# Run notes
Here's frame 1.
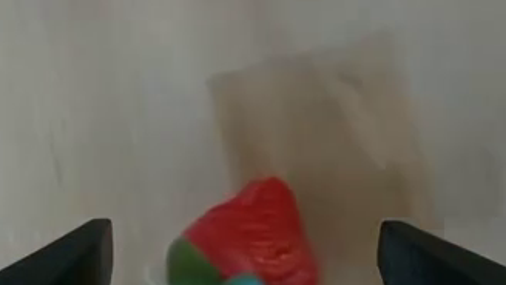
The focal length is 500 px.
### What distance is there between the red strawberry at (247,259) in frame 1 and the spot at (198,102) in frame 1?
Around 4.5 cm, point to point.

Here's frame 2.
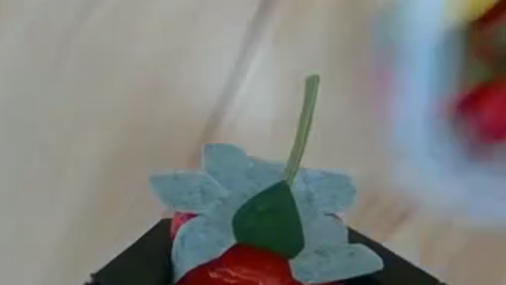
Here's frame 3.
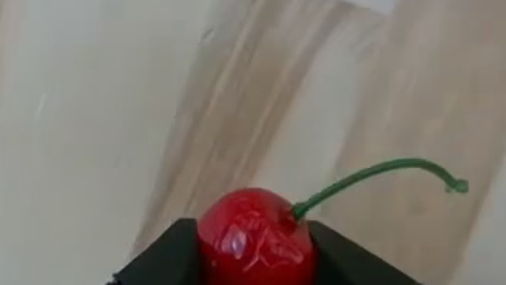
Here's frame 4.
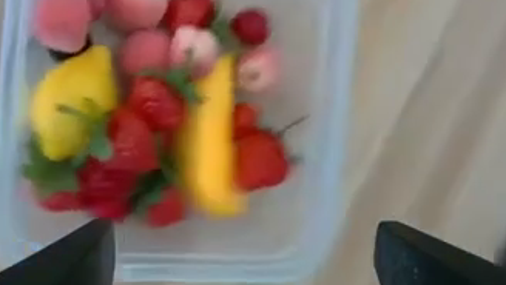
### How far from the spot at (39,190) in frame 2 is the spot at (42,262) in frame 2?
roughly 2.8 cm

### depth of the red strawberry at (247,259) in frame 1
I'd say 9.6 cm.

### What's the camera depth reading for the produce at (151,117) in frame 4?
I'd say 25.0 cm.

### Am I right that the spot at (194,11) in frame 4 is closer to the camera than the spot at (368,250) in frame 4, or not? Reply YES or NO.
YES

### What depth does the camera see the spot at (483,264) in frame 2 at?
Its depth is about 21.7 cm.

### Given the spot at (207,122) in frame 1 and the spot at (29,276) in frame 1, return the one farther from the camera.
My answer is the spot at (207,122) in frame 1.

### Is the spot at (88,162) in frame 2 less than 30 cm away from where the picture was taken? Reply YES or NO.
YES

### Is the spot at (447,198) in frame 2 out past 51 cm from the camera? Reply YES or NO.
NO

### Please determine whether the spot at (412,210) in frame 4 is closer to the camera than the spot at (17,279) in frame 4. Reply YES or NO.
NO

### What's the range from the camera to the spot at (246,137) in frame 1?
It's roughly 12.4 cm from the lens.

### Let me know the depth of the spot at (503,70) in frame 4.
I'd say 40.1 cm.

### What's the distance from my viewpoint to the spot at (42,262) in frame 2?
17.7 cm from the camera.

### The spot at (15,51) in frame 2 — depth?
The depth is 16.7 cm.

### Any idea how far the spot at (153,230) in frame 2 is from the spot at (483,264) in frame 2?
Straight line: 16.9 cm.

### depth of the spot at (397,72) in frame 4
About 36.5 cm.

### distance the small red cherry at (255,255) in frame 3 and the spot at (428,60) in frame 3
Approximately 7.8 cm.

